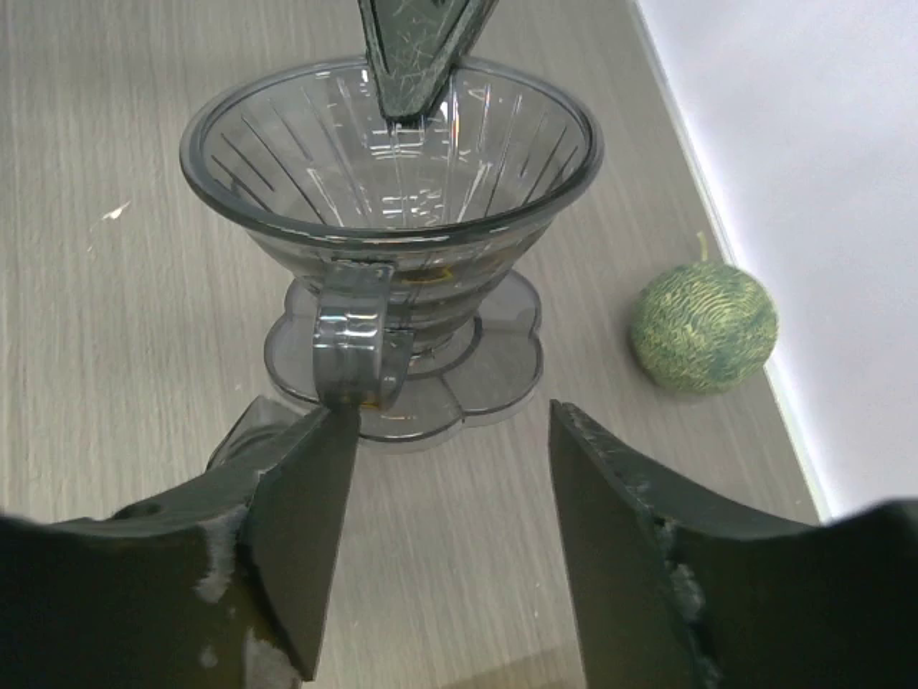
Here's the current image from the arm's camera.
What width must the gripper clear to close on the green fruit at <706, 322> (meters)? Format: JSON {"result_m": 0.117}
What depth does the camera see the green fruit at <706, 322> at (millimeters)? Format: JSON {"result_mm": 454}
